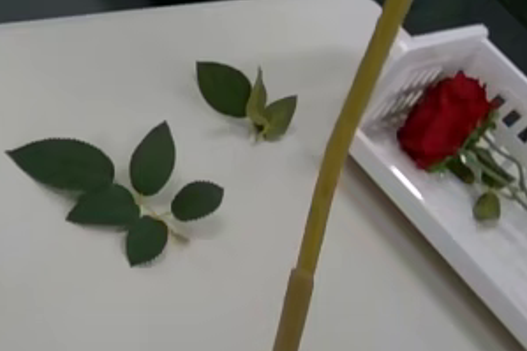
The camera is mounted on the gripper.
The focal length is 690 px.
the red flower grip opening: 6.4 cm
